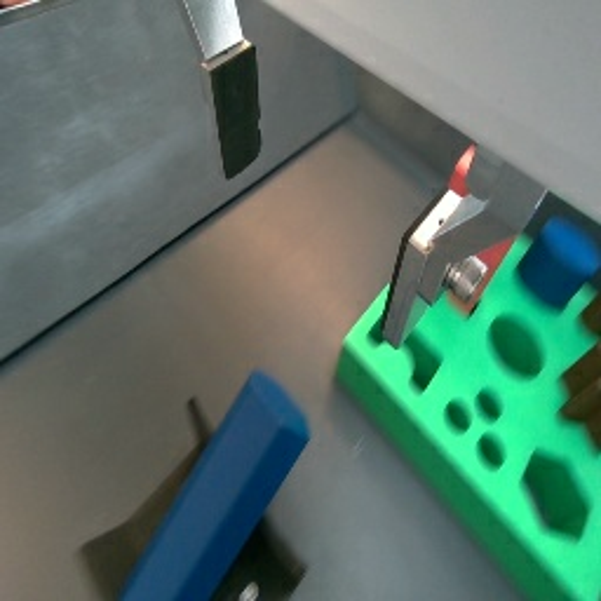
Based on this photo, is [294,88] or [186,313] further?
[294,88]

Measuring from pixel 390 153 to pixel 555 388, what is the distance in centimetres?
31.8

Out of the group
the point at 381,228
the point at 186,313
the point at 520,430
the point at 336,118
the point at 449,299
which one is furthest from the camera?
the point at 336,118

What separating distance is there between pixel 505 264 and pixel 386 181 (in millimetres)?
181

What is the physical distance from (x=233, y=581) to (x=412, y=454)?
17.1 centimetres

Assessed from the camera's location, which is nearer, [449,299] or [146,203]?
[449,299]

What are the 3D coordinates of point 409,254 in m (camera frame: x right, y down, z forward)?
(0.036, -0.011, 0.113)

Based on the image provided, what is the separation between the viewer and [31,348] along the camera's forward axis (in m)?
0.35

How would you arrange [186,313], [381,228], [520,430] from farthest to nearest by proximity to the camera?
[381,228] > [186,313] > [520,430]

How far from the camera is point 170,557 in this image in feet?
0.73

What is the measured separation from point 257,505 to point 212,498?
0.089 ft

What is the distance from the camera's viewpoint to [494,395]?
322 millimetres

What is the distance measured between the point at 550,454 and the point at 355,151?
368 mm

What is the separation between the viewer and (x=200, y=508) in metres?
0.22

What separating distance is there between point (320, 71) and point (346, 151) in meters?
0.10

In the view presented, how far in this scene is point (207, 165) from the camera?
44.1 cm

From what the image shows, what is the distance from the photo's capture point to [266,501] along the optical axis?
227mm

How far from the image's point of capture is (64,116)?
14.30 inches

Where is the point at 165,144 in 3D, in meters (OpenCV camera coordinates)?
(-0.146, -0.133, 0.415)

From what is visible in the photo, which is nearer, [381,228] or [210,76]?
[210,76]

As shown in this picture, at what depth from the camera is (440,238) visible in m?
0.10

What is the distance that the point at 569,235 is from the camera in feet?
1.14

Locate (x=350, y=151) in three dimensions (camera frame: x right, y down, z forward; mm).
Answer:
(83, -162, 531)
